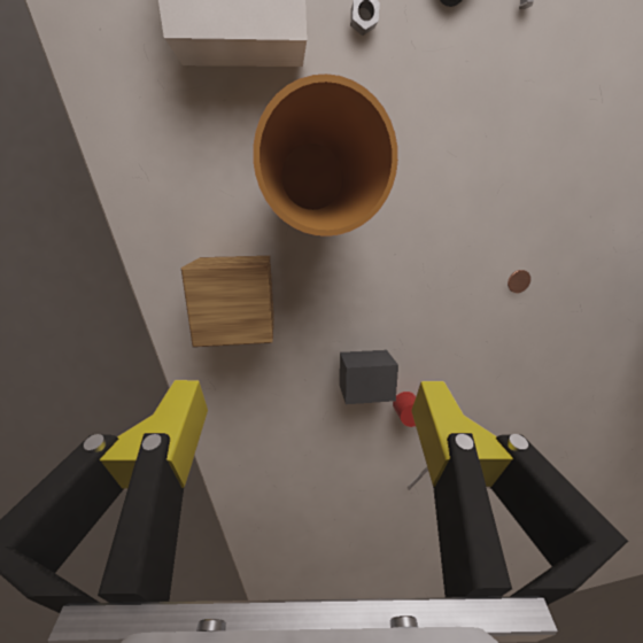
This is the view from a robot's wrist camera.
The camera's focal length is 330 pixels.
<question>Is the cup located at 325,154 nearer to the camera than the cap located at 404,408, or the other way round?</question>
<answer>cup</answer>
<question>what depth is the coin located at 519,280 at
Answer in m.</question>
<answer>0.28</answer>
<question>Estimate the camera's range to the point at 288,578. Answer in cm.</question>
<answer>36</answer>
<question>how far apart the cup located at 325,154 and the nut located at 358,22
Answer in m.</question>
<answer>0.08</answer>
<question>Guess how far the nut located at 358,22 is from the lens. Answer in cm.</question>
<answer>20</answer>
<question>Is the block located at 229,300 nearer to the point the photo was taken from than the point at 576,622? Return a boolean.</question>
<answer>True</answer>
